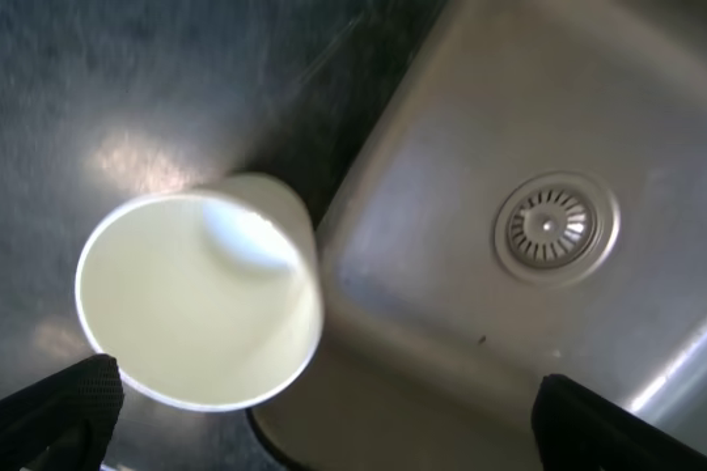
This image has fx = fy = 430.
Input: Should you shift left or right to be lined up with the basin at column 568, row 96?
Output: Right.
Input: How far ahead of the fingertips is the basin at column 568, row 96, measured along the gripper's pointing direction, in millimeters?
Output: 124 millimeters.
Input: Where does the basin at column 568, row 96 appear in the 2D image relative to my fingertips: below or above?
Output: Above.
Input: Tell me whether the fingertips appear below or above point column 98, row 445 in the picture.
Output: Above.
